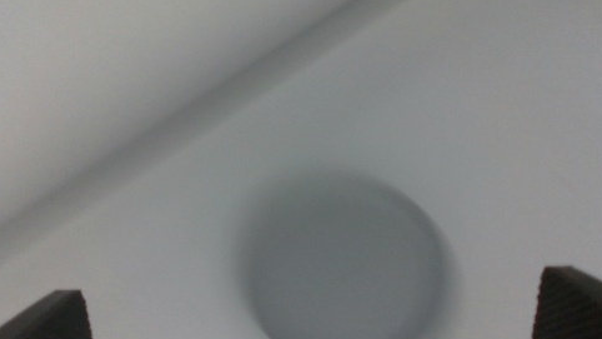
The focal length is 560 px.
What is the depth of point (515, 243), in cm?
54.6
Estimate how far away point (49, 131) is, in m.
0.549
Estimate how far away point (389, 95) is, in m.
0.675
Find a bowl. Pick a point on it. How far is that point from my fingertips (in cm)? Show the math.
Where the fingertips would meet: at (312, 321), depth ≈ 11.9 cm
Bowl: at (341, 268), depth ≈ 53.6 cm
Ahead = object depth - fingertip depth = 53.6 - 11.9 = 41.7 cm
Right of the fingertips ≈ 4.1 cm
Down from the fingertips ≈ 5.0 cm
Distance = √(ahead² + right² + down²) = √(41.7² + 4.1² + 5.0²) = 42.2 cm
